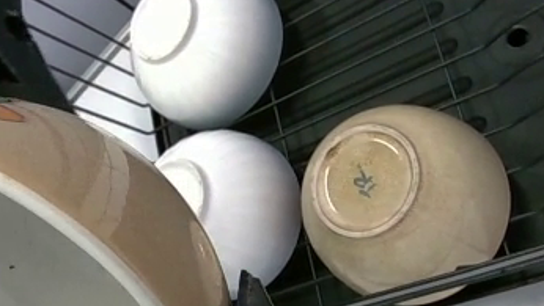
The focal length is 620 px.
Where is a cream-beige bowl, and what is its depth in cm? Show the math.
Location: (404, 185)
Endpoints: (303, 221), (501, 165)
Span in pixels = sqrt((501 - 303)**2 + (221 - 165)**2) = 206 px
Real span ~ 10.9 cm
Distance from the camera = focal length * real span / span in pixels = 620 * 10.9 / 206 = 32.8 cm
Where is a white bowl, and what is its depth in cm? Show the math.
Location: (205, 29)
Endpoints: (131, 48), (280, 48)
Span in pixels = 280 - 131 = 149 px
Real span ~ 10.4 cm
Distance from the camera = focal length * real span / span in pixels = 620 * 10.4 / 149 = 43.3 cm
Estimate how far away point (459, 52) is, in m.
0.40
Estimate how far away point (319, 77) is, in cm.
45.3
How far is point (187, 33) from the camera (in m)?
0.41
